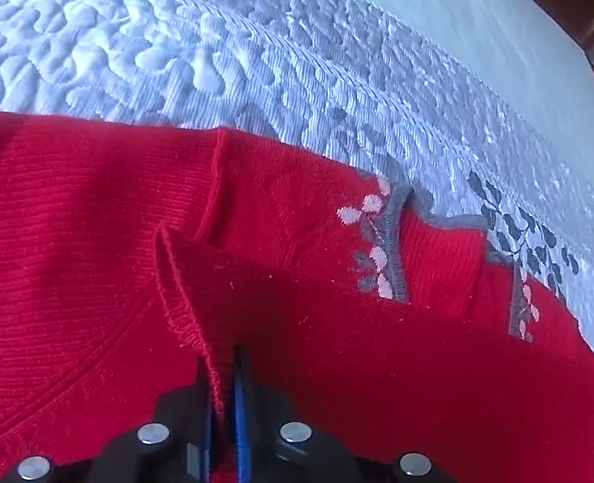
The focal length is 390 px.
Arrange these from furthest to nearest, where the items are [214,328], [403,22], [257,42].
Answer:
[403,22]
[257,42]
[214,328]

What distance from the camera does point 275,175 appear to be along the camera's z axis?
7.44 inches

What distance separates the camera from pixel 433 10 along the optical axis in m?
0.433

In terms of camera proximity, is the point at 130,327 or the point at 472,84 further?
the point at 472,84

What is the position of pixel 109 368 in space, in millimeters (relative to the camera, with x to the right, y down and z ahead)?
(-63, 44, 117)

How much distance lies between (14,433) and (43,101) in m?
0.146

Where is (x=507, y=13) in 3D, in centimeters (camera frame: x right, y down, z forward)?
(48.4, -48.6, 64.3)

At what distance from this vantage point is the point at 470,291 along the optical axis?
0.217m

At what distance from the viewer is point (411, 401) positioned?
0.553 feet

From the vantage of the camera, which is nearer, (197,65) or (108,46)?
(108,46)

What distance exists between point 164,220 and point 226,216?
2.8 centimetres

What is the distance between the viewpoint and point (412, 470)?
67 mm

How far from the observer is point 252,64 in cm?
22.2

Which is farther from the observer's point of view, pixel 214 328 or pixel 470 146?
pixel 470 146

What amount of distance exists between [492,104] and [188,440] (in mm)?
443

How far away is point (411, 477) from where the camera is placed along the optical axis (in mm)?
65

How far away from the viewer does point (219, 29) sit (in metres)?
0.222

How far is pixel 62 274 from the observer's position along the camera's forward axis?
119mm

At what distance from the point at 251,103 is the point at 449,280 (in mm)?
152

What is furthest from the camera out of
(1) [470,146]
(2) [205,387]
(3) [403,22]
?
(3) [403,22]

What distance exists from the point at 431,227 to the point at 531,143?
0.284m

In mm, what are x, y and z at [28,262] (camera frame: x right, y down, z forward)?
(-95, 7, 114)

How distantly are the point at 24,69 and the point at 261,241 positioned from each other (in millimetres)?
149
